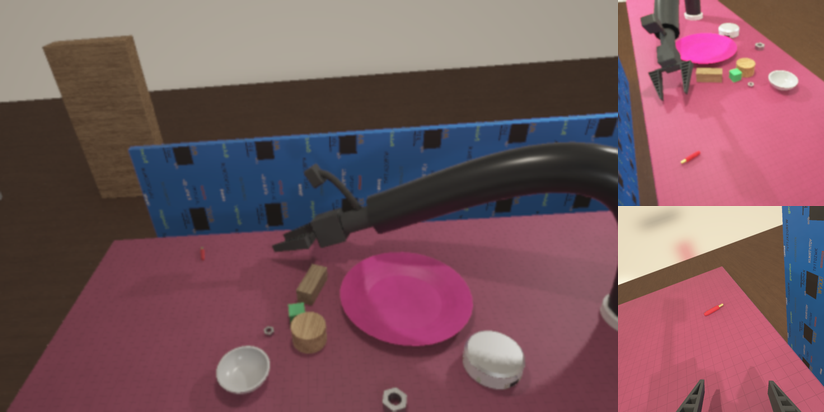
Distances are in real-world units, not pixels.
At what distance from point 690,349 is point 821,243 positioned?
39.7 centimetres

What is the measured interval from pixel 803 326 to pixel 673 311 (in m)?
0.512

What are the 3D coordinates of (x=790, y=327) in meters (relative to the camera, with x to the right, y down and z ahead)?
(0.337, 0.088, 0.717)

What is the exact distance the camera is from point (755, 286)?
2.076m

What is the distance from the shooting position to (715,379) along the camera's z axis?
0.186 m

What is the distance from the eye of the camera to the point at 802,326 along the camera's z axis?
60.3 cm

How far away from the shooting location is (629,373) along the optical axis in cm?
23.7

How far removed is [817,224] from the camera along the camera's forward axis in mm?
357

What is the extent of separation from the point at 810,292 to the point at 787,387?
0.414 metres

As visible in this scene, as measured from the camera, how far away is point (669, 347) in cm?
25.7

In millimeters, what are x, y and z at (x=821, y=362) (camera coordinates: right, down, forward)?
(390, 209, 565)

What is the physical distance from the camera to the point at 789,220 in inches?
17.43

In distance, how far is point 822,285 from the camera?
1.356ft

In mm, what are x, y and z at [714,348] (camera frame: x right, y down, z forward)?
(-10, 60, 226)

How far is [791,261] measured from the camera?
0.510m

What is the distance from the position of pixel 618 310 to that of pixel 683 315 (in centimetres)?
25.6

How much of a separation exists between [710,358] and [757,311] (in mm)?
114

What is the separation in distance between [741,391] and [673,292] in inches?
13.58
